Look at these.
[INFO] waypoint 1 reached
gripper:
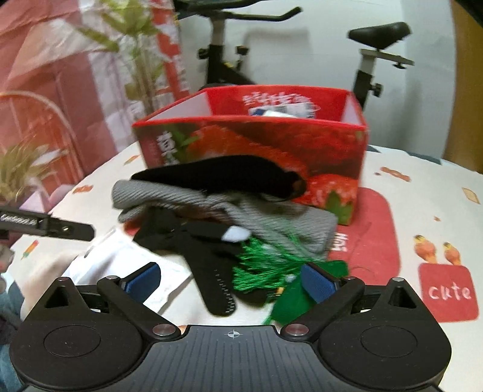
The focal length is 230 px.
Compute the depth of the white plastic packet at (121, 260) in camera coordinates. 257 millimeters
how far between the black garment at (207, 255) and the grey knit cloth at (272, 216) 79 millimeters
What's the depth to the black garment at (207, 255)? 221 millimeters
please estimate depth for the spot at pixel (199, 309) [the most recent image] 198 millimeters
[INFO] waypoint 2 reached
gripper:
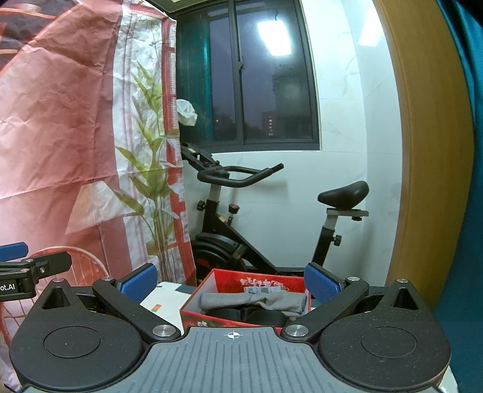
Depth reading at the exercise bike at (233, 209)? 1087 millimeters
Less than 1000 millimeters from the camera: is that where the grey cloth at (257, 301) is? yes
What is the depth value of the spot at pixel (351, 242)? 1198 millimeters
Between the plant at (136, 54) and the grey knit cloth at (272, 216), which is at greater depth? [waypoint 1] the plant
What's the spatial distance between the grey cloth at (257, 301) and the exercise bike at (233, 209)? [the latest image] 589 millimeters
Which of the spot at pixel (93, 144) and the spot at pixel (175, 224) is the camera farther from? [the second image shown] the spot at pixel (175, 224)
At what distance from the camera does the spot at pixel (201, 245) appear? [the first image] 228 millimeters
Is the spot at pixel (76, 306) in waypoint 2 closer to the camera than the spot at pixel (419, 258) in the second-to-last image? yes
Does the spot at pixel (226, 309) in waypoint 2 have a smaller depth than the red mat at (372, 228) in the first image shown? no
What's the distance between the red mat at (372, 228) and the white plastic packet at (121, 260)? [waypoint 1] 317 millimeters
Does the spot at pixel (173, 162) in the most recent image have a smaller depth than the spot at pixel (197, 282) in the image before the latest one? no
